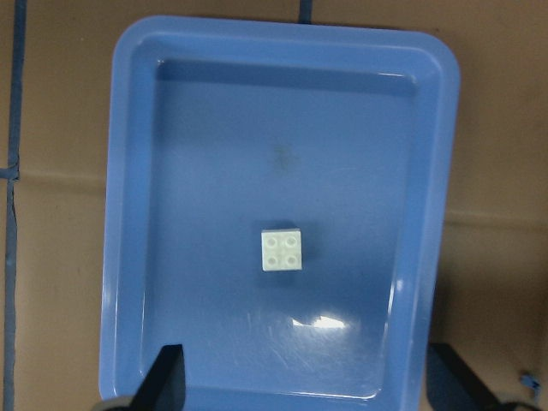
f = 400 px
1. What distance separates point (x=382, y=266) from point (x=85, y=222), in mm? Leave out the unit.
262
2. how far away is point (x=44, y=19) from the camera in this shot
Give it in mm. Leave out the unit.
332
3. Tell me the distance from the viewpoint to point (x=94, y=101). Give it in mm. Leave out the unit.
338
